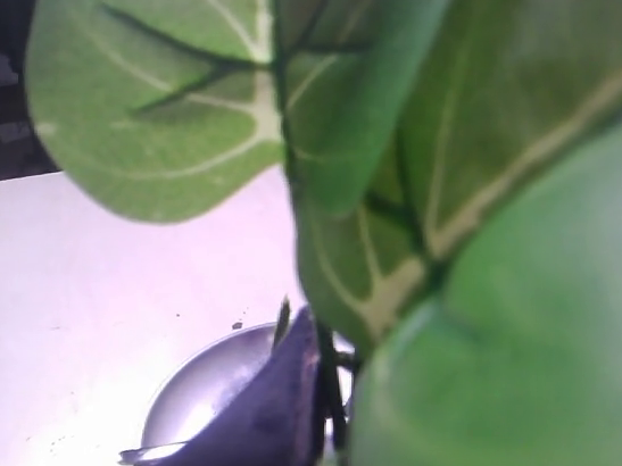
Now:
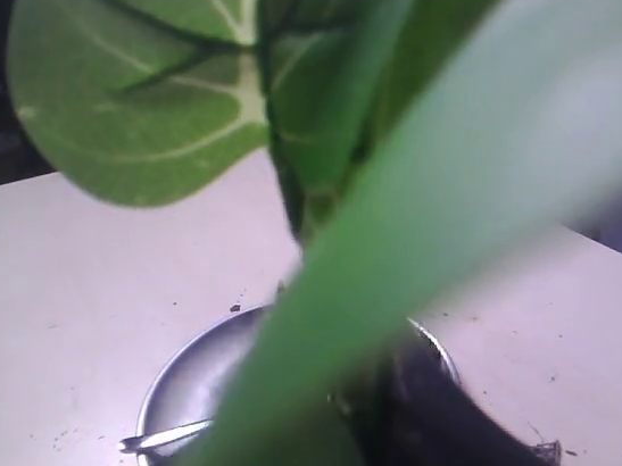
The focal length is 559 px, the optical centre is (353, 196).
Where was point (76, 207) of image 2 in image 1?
[86, 209]
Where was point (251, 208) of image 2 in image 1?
[259, 226]
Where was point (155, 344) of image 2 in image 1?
[156, 356]
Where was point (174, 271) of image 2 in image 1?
[179, 282]
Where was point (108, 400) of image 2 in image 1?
[107, 408]
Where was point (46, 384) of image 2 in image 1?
[46, 387]
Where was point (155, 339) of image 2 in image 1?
[156, 350]
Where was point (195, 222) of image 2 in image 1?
[202, 234]
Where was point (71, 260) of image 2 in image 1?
[78, 262]
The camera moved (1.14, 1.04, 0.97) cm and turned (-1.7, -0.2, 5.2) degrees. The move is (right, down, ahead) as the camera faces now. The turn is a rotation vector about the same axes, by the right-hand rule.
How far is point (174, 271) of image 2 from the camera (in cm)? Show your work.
Same point in image 1: (179, 282)
Lens distortion: small
With the camera's turn undone = (179, 282) rotated by (1.7, 0.2, -5.2) degrees = (190, 280)
Parallax in x = 190 - 174 = 16 px
Pixels from centre = 190 - 353 = -163 px
Depth = (focal length * move right - pixels from centre * move ahead) / parallax = (559 * 1.14 - (-163) * 0.97) / 16 = (637.26 - (-158.11)) / 16 = 795.37 / 16 = 49.7 cm
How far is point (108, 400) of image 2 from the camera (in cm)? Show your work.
Same point in image 1: (107, 408)
Lens distortion: small
With the camera's turn undone = (107, 408) rotated by (1.7, 0.2, -5.2) degrees = (131, 410)
Parallax in x = 131 - 108 = 23 px
Pixels from centre = 131 - 353 = -222 px
Depth = (focal length * move right - pixels from centre * move ahead) / parallax = (559 * 1.14 - (-222) * 0.97) / 23 = (637.26 - (-215.34)) / 23 = 852.6 / 23 = 37.1 cm
